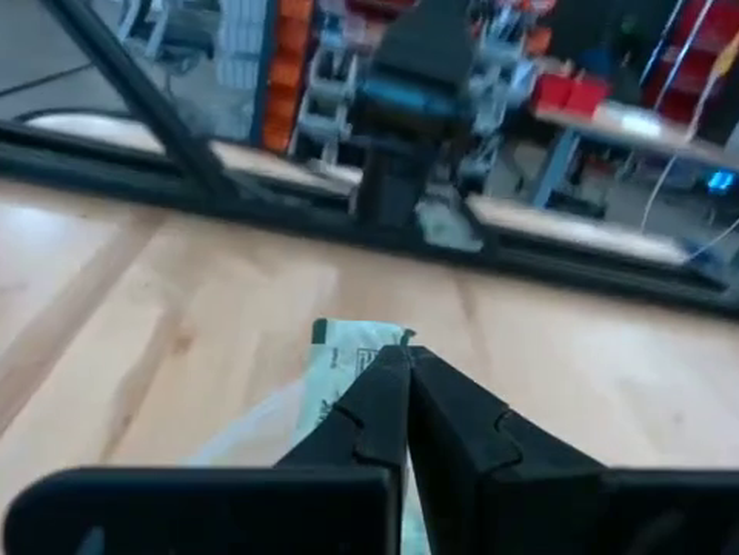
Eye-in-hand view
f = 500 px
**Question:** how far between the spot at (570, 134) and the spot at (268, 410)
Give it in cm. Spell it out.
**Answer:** two hundred twenty-six centimetres

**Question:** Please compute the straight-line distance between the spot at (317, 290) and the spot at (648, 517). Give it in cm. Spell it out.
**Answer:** thirty-two centimetres

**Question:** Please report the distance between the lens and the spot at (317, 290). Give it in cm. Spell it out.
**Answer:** thirty-five centimetres

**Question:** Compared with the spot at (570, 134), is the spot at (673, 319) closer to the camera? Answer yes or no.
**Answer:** yes

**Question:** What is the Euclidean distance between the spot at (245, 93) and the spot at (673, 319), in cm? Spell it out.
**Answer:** two hundred twenty-four centimetres

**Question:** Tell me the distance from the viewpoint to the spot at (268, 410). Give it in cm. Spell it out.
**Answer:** twenty-four centimetres

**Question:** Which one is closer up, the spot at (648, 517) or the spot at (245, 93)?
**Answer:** the spot at (648, 517)

